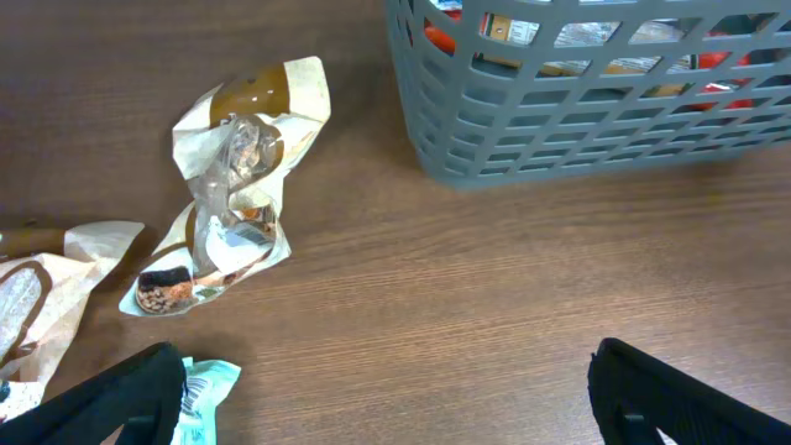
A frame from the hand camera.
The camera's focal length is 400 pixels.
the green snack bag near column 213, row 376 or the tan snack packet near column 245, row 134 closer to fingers green snack bag
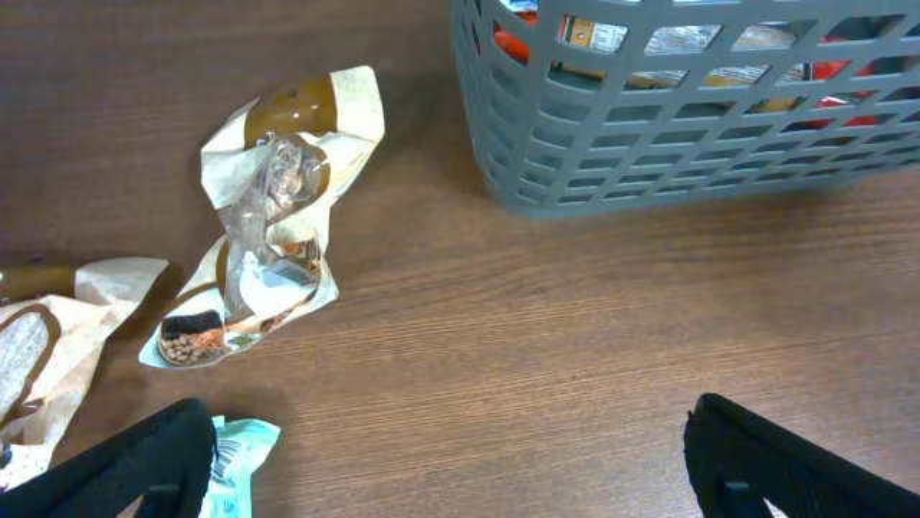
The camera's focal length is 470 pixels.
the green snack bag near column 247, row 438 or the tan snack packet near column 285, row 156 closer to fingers green snack bag
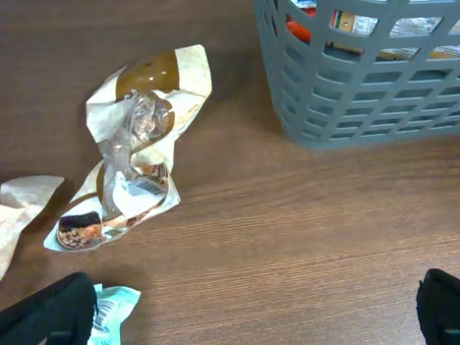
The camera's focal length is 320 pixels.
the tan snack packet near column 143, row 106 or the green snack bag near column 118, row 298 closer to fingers green snack bag
